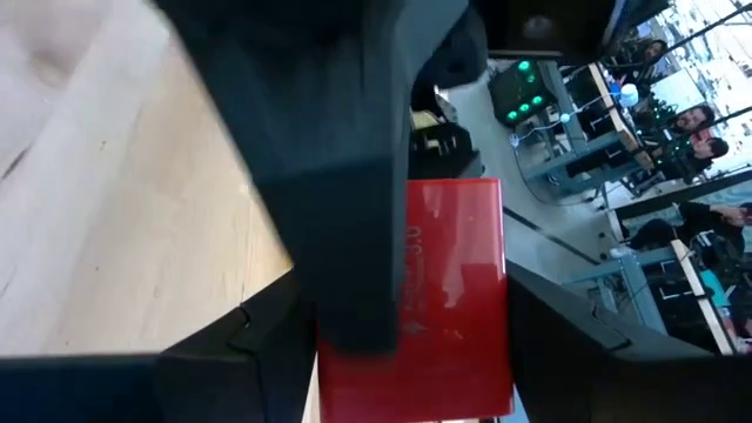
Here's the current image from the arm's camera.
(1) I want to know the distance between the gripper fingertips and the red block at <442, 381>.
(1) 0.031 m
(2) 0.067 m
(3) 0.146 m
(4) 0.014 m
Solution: (1) 0.031 m
